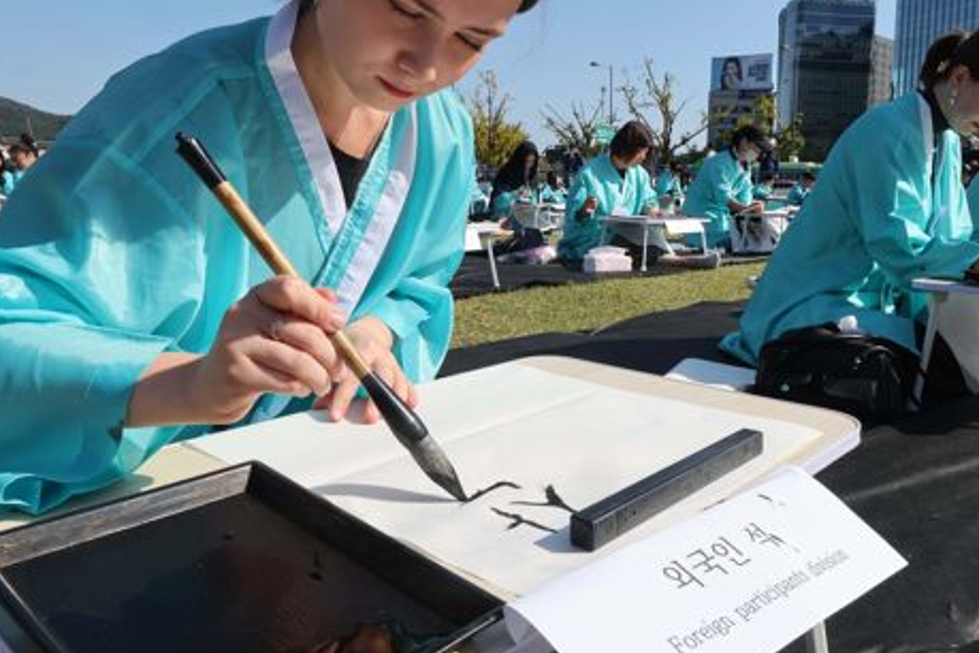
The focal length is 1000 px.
Operator: closest to cam between the surface at x=52, y=438 and the black inkstone tray?
Robot: black inkstone tray
Operator: closest to cam between the surface at x=30, y=269 and the calligraphy brush at x=338, y=340?
Robot: calligraphy brush at x=338, y=340
Operator: closest to cam between the surface at x=148, y=210 and the surface at x=84, y=451?
Robot: surface at x=84, y=451
Operator: Not the pixel distance, the real one: how far is the black inkstone tray at x=222, y=619 from the calligraphy brush at x=338, y=340? [cm]
Robot: 16.1
